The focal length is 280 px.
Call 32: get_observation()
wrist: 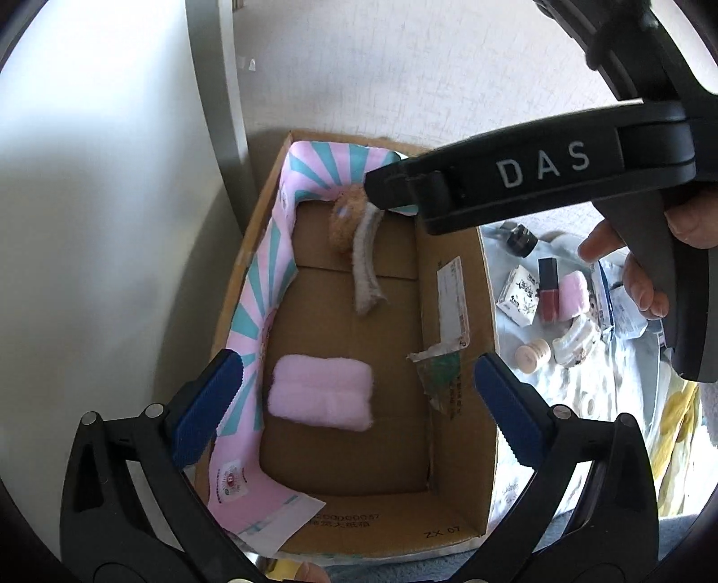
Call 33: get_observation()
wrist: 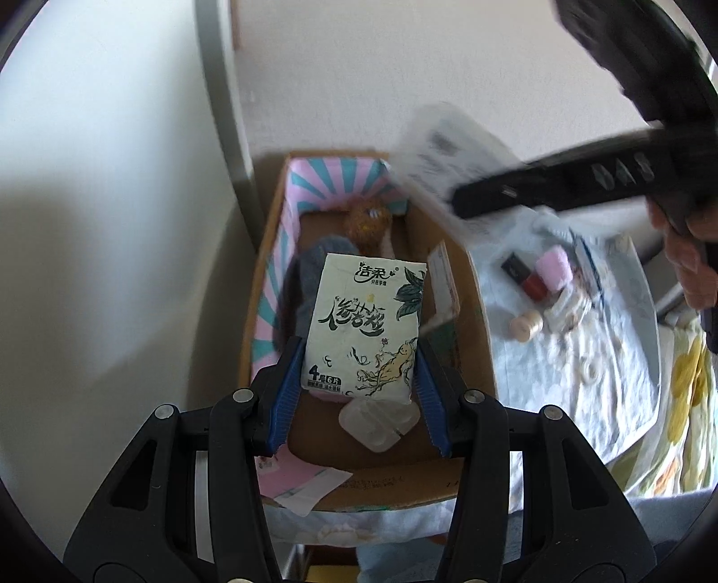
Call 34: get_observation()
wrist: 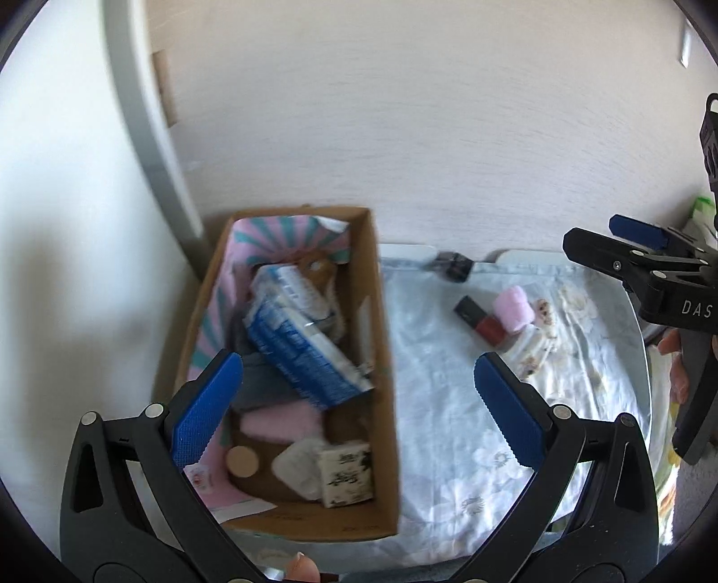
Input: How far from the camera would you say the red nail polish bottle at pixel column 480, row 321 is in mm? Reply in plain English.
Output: The distance from the camera to the red nail polish bottle at pixel column 480, row 321 comes out to 336 mm.
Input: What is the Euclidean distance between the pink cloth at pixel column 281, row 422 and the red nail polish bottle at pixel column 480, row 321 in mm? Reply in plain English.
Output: The vector from the pink cloth at pixel column 281, row 422 to the red nail polish bottle at pixel column 480, row 321 has a length of 270 mm.
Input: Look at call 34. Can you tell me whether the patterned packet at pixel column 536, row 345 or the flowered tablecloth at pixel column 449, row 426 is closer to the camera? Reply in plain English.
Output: Comparing the patterned packet at pixel column 536, row 345 with the flowered tablecloth at pixel column 449, row 426, the nearer to the camera is the flowered tablecloth.
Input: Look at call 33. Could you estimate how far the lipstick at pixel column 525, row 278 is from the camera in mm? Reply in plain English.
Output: The lipstick at pixel column 525, row 278 appears at a camera distance of 329 mm.
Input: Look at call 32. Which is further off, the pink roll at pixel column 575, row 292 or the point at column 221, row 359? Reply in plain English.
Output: In terms of distance to the camera, between the pink roll at pixel column 575, row 292 and the point at column 221, row 359 the larger belongs to the pink roll at pixel column 575, row 292.
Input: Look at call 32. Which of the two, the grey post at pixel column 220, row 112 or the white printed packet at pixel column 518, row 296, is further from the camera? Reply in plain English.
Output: Of the grey post at pixel column 220, row 112 and the white printed packet at pixel column 518, row 296, the one sitting further away is the white printed packet.
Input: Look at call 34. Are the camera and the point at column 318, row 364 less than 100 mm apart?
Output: Nope
